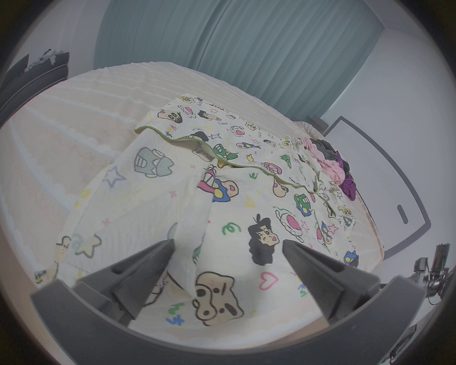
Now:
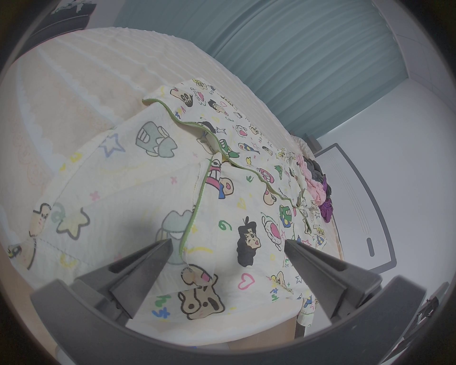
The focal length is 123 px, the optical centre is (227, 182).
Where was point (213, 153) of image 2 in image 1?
[210, 160]
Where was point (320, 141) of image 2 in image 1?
[325, 119]
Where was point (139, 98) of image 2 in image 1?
[131, 129]
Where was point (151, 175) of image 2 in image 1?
[153, 195]
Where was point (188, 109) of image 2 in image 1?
[179, 126]
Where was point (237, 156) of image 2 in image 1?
[236, 156]
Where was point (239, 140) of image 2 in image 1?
[237, 140]
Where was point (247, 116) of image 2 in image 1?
[241, 115]
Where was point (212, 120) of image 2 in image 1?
[204, 129]
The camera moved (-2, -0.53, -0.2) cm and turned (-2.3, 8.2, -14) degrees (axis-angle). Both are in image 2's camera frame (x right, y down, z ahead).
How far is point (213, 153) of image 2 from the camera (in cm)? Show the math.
Same point in image 1: (210, 160)
Lens distortion: small
Corrected for the turn = (210, 160) rotated by (2.3, -8.2, 14) degrees = (198, 148)
Disparity in x = 198 − 213 = -15 px
Pixels from centre = 198 − 227 = -29 px
Depth = (focal length × move right − pixels from centre × move ahead) ÷ disparity = (123 × (-2) − (-29) × (-0.2)) ÷ (-15) = (-246 − 5.8) ÷ (-15) = -251.8 ÷ (-15) = 16.8 cm
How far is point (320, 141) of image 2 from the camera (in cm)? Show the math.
Same point in image 1: (325, 119)
Lens distortion: too large to triangulate
Depth ≈ 146.0 cm
